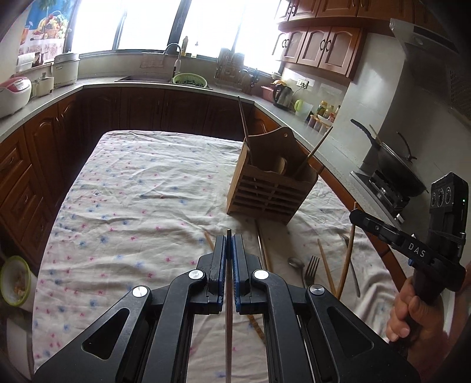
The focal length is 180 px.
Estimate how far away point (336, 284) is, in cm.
28.3
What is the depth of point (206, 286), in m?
0.071
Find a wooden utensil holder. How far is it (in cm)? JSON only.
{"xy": [259, 192], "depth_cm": 33.2}
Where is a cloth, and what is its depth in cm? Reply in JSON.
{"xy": [134, 216], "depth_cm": 29.4}
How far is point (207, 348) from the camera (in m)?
0.166
